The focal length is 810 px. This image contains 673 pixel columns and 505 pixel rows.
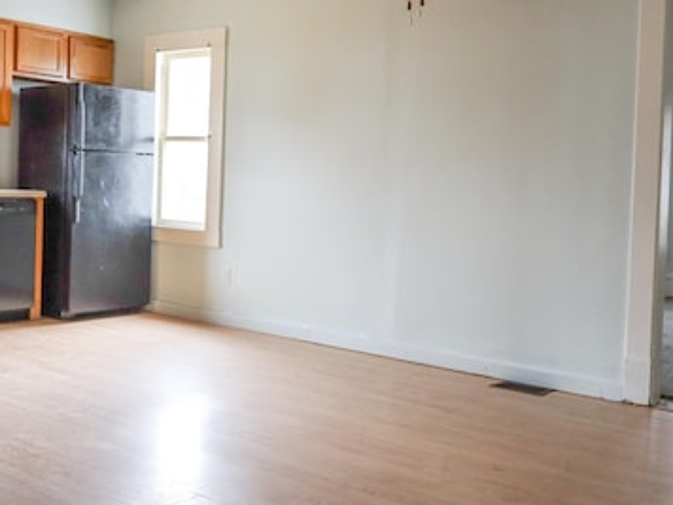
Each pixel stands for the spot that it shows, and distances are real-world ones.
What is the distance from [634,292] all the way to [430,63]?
1758 mm

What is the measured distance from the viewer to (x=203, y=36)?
5.89 meters

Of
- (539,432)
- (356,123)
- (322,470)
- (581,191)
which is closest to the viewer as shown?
(322,470)

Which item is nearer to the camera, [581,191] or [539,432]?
[539,432]

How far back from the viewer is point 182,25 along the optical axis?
19.8ft

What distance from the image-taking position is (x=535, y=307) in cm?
446

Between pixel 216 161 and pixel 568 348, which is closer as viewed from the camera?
pixel 568 348

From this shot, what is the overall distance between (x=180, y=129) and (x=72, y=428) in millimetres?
3320

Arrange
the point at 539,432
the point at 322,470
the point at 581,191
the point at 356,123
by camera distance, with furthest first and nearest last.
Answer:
the point at 356,123 → the point at 581,191 → the point at 539,432 → the point at 322,470

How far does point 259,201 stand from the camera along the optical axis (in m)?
5.66

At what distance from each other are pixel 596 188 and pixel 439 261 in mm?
1018

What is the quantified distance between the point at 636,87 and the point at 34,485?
10.7 feet

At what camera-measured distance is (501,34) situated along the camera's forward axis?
451 cm

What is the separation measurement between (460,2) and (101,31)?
3171mm

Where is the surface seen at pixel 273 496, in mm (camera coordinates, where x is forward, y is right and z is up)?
(2735, -211, -806)

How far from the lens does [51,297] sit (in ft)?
19.1

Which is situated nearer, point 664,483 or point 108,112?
point 664,483

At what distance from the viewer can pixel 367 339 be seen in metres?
5.14

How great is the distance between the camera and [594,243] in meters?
4.24

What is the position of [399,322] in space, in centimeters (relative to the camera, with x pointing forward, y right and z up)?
(499, 38, -42)

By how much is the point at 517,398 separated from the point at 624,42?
188cm

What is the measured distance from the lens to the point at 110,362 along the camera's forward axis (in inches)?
180

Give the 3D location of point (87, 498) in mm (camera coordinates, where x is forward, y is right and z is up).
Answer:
(2656, -805, -793)
